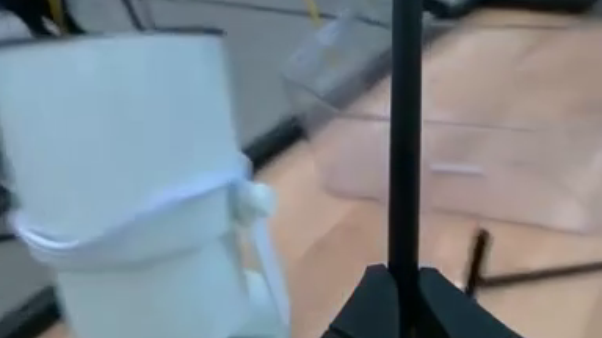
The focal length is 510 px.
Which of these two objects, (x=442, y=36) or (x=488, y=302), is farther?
(x=442, y=36)

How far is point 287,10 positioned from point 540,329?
3.460 meters

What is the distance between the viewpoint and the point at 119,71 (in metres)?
0.207

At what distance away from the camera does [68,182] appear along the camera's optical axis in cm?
21.6

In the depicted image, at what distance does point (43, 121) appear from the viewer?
21.0 cm

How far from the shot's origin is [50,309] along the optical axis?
1.213ft

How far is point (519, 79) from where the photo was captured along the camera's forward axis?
1.689ft

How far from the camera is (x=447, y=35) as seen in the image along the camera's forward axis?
639 mm

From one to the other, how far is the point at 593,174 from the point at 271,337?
0.225 meters

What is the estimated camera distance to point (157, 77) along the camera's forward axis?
21.4cm

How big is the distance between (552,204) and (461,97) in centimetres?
20.5

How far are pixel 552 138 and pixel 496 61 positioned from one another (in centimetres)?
28.8

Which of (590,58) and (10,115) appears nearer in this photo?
(10,115)

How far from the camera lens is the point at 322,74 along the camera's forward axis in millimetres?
419

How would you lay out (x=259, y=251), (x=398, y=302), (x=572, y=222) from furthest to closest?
(x=572, y=222), (x=259, y=251), (x=398, y=302)

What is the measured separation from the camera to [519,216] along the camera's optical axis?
1.134 ft

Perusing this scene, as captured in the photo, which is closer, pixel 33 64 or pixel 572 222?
pixel 33 64

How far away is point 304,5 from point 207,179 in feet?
11.329

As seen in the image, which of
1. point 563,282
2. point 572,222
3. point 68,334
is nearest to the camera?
point 563,282

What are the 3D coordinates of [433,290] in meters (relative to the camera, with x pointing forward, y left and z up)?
(0.089, -0.024, -0.022)

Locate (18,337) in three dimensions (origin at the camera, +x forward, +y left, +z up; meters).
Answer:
(0.358, 0.190, -0.114)

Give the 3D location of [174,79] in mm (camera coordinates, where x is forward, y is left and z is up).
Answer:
(219, 51, 37)

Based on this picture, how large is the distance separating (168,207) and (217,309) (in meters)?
0.066
